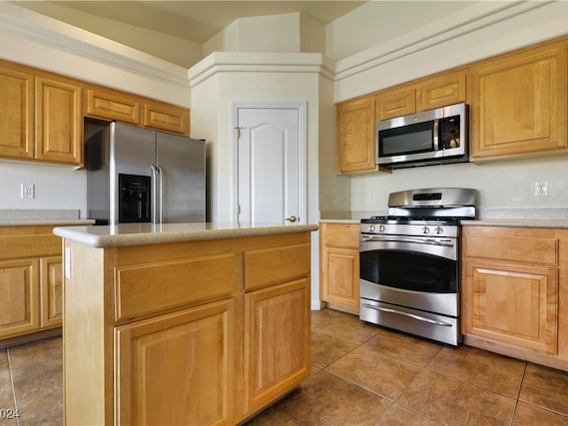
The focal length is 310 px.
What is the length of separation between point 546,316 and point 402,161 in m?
1.55

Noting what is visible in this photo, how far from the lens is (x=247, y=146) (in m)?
3.12

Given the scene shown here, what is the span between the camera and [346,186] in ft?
11.5

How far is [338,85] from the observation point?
3288mm

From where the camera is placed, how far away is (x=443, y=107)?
2.61 m

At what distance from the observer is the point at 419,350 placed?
2.19 meters

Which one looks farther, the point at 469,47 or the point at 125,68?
the point at 125,68

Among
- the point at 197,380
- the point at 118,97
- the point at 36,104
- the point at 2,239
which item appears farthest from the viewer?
the point at 118,97

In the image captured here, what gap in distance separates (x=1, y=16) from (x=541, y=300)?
4226 millimetres

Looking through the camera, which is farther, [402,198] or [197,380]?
[402,198]

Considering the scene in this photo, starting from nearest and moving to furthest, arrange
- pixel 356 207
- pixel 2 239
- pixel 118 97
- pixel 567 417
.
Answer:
1. pixel 567 417
2. pixel 2 239
3. pixel 118 97
4. pixel 356 207

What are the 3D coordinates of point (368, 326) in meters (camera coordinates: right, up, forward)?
(0.72, -0.97, 2.65)

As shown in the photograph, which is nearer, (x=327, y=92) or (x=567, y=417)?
(x=567, y=417)

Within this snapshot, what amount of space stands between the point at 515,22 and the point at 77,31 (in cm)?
350

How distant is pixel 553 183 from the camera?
2.35 meters

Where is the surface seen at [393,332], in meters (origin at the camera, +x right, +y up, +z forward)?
(0.89, -0.97, 2.52)

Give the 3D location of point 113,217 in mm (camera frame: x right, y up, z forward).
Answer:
(-1430, -42, 2590)

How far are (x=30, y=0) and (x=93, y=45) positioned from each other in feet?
2.77

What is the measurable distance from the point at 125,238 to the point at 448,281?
217 cm

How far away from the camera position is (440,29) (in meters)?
2.55

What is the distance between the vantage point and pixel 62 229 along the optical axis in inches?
42.6

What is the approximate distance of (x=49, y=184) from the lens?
110 inches

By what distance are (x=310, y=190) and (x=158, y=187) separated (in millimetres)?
1445
